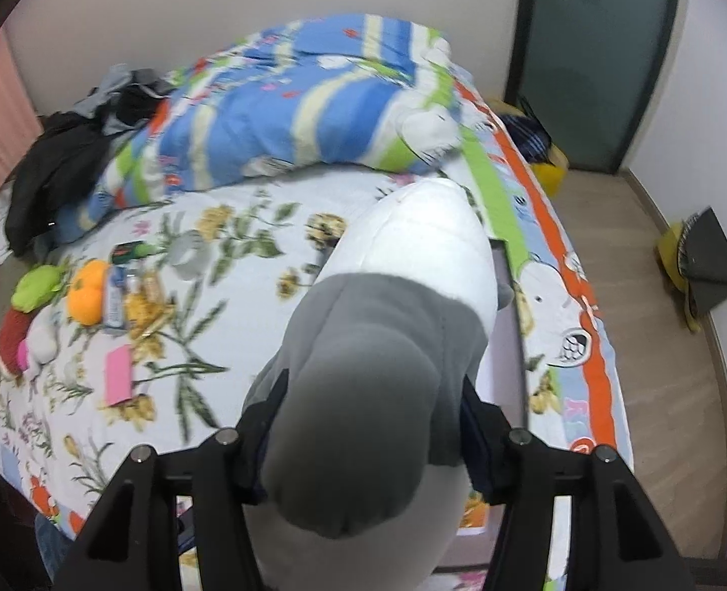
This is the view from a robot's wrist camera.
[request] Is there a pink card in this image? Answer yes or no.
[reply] yes
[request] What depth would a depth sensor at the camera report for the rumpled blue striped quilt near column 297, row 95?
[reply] 47.9 cm or so.
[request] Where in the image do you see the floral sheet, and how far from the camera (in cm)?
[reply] column 212, row 282, 47.8 cm
